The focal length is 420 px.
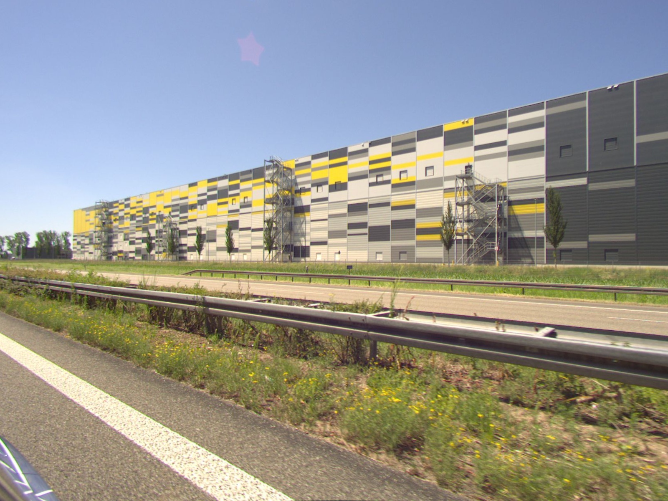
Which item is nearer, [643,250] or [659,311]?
[659,311]

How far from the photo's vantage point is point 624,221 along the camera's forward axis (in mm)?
63162

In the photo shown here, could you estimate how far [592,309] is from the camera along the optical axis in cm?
1481

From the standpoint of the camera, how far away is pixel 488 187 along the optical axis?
75.2 metres

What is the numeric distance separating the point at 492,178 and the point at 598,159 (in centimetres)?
1725

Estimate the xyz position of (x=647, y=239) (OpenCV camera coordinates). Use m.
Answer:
(46.71, -1.66, 61.20)

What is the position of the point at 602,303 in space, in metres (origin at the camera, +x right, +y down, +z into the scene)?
(11.90, 2.26, 18.23)

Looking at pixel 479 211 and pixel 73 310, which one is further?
pixel 479 211

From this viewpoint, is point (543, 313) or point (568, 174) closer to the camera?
point (543, 313)

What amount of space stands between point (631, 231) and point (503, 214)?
64.0ft

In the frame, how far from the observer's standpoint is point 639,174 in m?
62.0

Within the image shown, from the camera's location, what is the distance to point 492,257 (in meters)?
76.8

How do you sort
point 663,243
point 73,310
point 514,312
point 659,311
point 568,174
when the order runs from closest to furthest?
1. point 73,310
2. point 514,312
3. point 659,311
4. point 663,243
5. point 568,174

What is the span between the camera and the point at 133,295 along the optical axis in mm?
9550

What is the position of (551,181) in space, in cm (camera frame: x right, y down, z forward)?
(3712, -1132, 7019)

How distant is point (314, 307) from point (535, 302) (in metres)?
10.8

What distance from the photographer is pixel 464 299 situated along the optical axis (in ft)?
63.0

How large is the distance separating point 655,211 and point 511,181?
21699mm

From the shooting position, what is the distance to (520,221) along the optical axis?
73.6m

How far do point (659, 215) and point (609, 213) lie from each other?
20.4 ft

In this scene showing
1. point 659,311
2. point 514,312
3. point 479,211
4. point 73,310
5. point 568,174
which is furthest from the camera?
point 479,211

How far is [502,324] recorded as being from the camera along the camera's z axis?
1000 cm

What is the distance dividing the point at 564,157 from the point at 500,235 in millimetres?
16254
